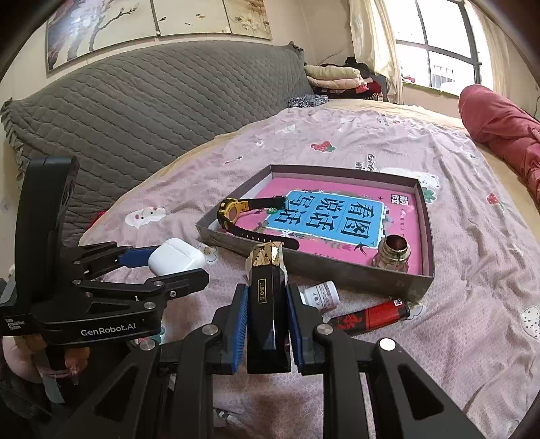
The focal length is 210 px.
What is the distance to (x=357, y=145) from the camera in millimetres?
505

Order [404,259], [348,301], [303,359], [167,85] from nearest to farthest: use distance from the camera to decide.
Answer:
1. [303,359]
2. [404,259]
3. [348,301]
4. [167,85]

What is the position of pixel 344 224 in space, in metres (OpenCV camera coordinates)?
(0.105, -0.017, 0.273)

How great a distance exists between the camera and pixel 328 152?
1.648 ft

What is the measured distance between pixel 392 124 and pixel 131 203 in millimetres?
931

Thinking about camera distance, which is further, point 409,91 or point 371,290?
point 409,91

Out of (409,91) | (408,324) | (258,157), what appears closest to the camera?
(408,324)

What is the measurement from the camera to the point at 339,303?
196mm

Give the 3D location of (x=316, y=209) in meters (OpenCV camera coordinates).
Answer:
(0.075, -0.041, 0.311)

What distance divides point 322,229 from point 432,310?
0.575ft

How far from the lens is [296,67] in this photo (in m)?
1.296

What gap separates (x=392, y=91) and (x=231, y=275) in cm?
276.2

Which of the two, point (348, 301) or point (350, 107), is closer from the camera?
point (348, 301)

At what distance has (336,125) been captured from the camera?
0.653m

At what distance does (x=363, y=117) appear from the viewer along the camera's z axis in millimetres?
726

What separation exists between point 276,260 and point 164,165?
744mm

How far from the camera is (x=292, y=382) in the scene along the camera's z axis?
139 mm

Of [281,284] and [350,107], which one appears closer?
[281,284]

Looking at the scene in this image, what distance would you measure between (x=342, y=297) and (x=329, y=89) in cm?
194.4

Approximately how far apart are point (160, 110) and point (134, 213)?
517 mm

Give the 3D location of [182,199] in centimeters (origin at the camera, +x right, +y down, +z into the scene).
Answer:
(-18.8, -8.2, 42.4)

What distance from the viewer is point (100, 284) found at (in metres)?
0.099

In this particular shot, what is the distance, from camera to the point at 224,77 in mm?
812
